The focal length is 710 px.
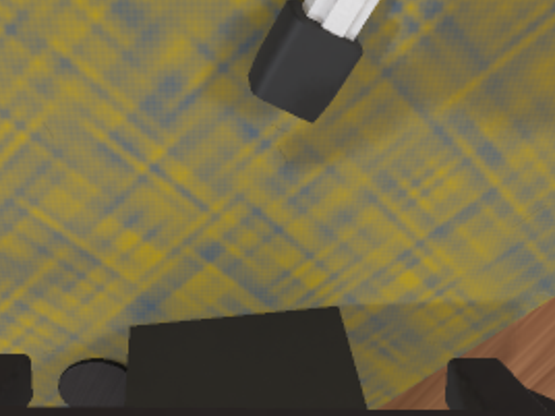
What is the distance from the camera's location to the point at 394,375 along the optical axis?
22.9 centimetres

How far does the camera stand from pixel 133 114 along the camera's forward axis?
16.7 cm

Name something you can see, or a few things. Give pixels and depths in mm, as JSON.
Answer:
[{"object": "coin", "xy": [94, 383], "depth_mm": 213}, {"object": "plug", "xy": [319, 36], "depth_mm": 148}]

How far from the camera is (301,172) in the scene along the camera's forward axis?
0.597ft

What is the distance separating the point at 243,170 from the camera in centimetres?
18.0

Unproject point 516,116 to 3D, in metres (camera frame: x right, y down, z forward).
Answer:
(0.059, -0.022, 0.181)

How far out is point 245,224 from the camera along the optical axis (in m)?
0.189

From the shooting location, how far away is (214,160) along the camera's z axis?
0.580ft

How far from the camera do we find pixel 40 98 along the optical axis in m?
0.162

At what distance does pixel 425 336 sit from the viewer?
0.221 m
